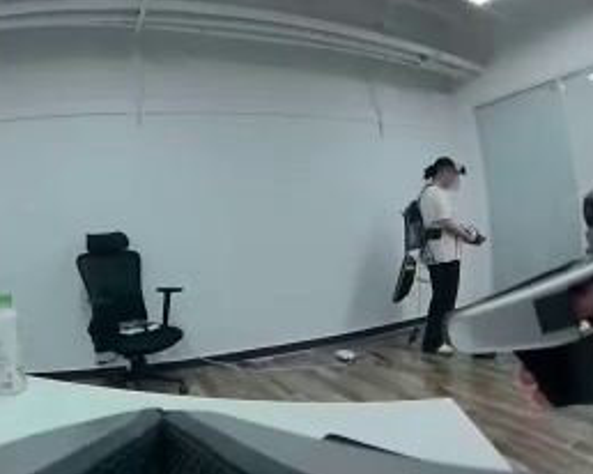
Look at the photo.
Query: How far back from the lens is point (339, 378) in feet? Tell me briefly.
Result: It's roughly 8.7 ft from the lens.
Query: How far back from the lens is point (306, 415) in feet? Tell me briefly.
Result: It's roughly 1.8 ft from the lens.
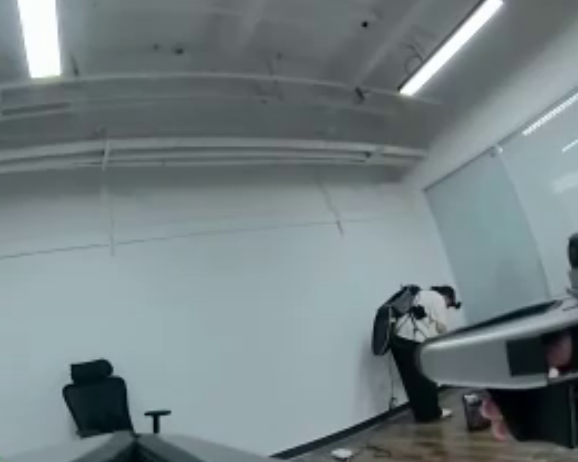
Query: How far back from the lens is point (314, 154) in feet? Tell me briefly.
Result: It's roughly 11.9 ft from the lens.
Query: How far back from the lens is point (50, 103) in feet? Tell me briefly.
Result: It's roughly 7.1 ft from the lens.
